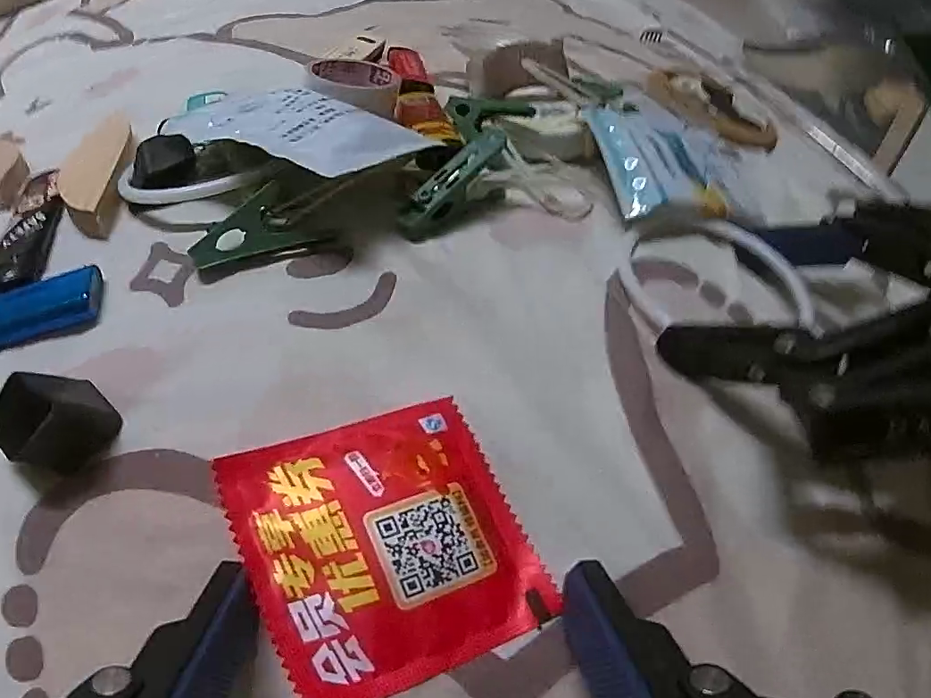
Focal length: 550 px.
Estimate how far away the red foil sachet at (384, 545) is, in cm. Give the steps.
True span ≈ 6.3 cm
Edge pixels: (333, 429), (440, 673)
Span in the image = √((440 - 333)² + (673 - 429)²) = 266 px
Distance from the camera = focal length · true span / span in the image = 550 · 6.3 / 266 = 13.0 cm
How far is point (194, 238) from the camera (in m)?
0.18
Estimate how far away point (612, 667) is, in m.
0.08
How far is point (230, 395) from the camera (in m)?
0.15
